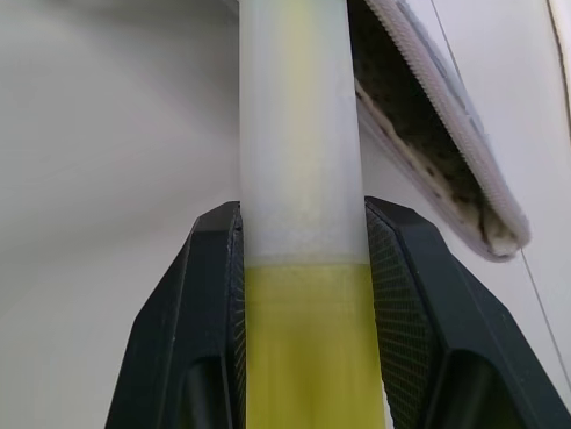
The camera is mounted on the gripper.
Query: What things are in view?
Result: Gripper jaws, a white-and-yellow cylinder, a zippered item, a white surface
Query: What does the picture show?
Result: A black gripper holds a whitish and yellow cylindrical object above a white surface, with a pale, open zippered item behind it.
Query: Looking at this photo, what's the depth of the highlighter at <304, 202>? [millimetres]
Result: Looks like 87 mm.
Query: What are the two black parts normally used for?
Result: Gripping objects
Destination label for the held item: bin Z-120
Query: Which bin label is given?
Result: The label given is Z-120.
